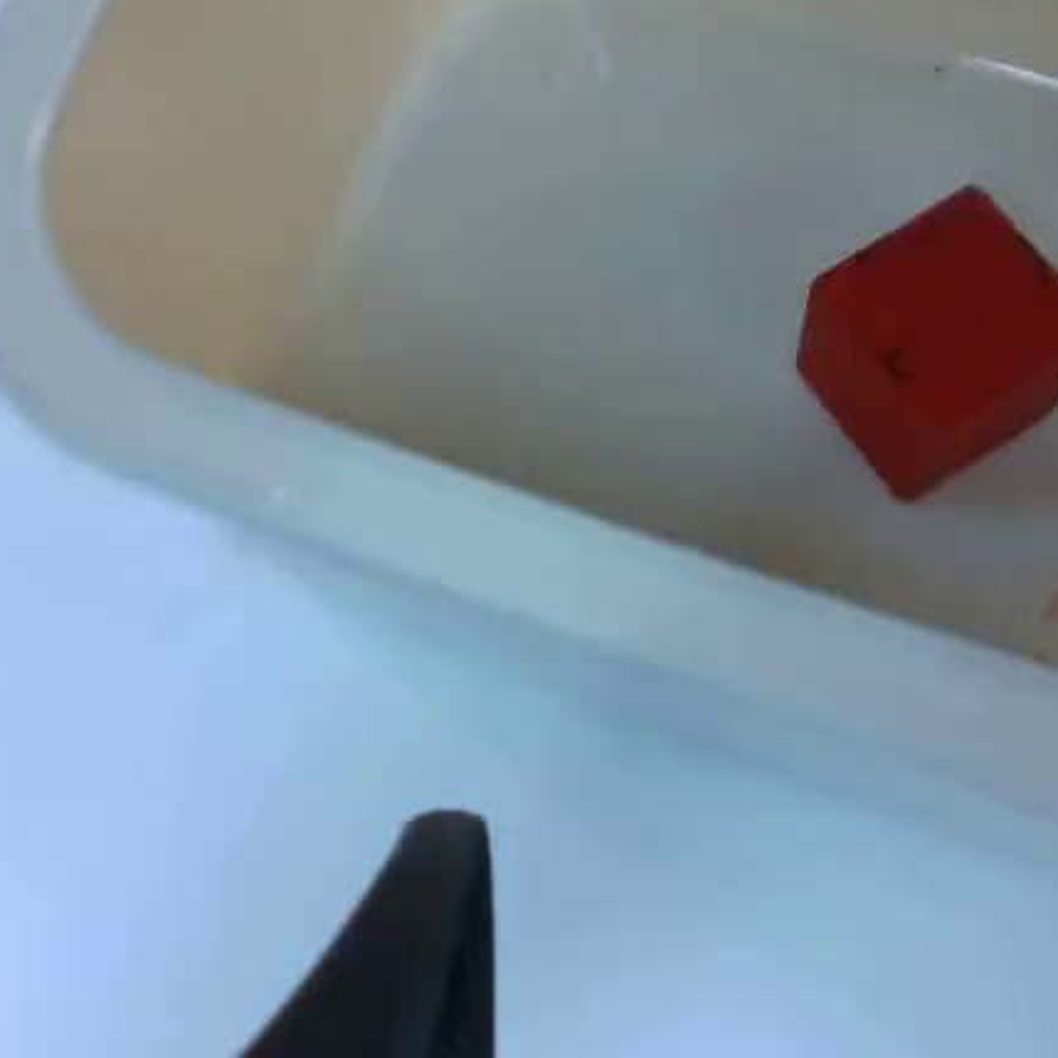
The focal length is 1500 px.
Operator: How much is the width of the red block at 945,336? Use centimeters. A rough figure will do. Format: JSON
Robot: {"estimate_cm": 6}
